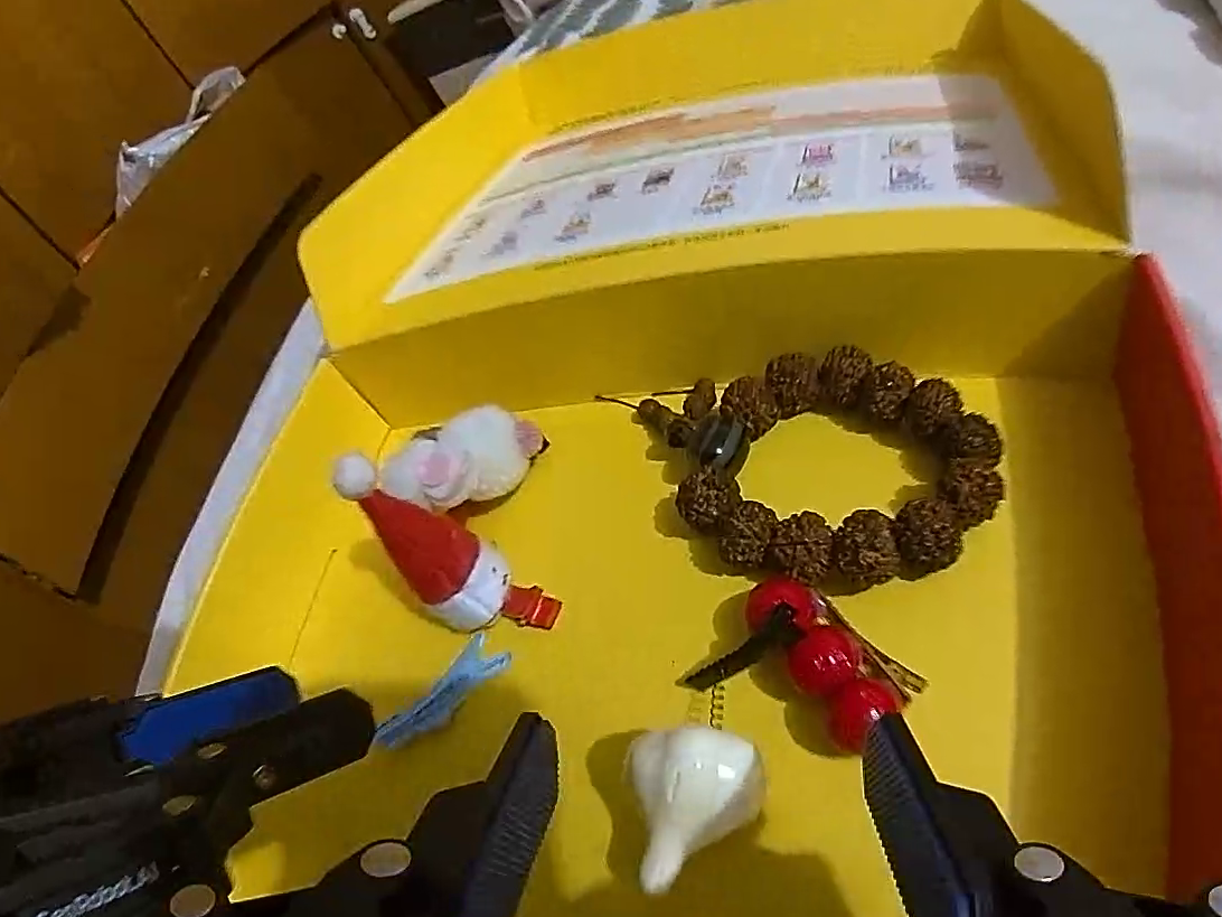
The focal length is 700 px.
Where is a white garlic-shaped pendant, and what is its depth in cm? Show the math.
Position in the image: (691, 801)
Opposite edges: (641, 812), (763, 800)
Size in the image = sqrt((763 - 641)^2 + (812 - 800)^2) = 123 px
True size ≈ 2.8 cm
Depth = focal length * true size / size in the image = 700 * 2.8 / 123 = 15.9 cm
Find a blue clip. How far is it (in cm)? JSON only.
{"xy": [439, 705], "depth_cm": 21.0}
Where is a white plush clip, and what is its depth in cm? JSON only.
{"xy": [472, 465], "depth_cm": 22.8}
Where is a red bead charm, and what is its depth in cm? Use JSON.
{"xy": [830, 672], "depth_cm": 16.4}
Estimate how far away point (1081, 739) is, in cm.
15.1
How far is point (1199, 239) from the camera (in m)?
0.21
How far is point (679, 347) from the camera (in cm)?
23.8
